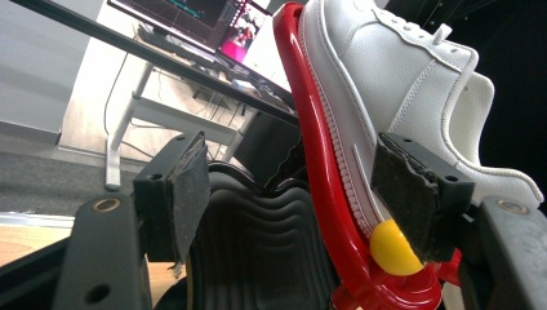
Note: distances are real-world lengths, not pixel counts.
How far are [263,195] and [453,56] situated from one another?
30.5 centimetres

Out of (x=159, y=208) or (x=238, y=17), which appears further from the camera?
(x=238, y=17)

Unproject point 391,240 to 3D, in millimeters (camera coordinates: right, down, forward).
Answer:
(65, 47, 154)

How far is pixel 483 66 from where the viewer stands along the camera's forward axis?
126.5cm

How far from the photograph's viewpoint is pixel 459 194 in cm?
7.3

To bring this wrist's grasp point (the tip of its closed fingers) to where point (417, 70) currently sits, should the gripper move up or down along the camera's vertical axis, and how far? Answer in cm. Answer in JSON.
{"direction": "up", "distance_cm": 5.2}

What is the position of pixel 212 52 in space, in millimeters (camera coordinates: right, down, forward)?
(-369, -618, 1680)

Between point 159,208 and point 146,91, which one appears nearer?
point 159,208

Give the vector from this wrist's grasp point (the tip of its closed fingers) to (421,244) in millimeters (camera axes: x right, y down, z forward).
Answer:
(39, 31, -26)

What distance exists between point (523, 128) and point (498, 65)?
30.4 cm

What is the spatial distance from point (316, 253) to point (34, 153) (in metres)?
1.530

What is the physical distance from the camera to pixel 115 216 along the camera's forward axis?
6.6cm

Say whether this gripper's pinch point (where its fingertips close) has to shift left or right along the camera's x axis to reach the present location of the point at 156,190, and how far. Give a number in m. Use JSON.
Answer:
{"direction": "left", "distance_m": 0.035}

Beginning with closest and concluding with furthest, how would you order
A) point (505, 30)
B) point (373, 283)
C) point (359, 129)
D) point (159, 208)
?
point (159, 208) → point (373, 283) → point (359, 129) → point (505, 30)

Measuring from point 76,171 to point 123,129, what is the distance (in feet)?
1.160

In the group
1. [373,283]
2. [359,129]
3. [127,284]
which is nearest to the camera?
[127,284]

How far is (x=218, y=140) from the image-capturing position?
202.9 centimetres

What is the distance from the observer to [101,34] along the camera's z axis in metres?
0.819

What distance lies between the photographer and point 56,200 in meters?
1.196

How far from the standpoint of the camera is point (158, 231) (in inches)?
3.00

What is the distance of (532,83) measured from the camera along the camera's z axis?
1.133 meters

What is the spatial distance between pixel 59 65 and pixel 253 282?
1470 mm

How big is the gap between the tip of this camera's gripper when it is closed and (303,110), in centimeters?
12.2

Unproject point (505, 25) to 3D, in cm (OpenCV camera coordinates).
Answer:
(102.0, -57.3, 122.5)

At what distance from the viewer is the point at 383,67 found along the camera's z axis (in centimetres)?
20.3

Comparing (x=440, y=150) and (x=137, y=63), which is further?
(x=137, y=63)

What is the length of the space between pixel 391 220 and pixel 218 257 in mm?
221
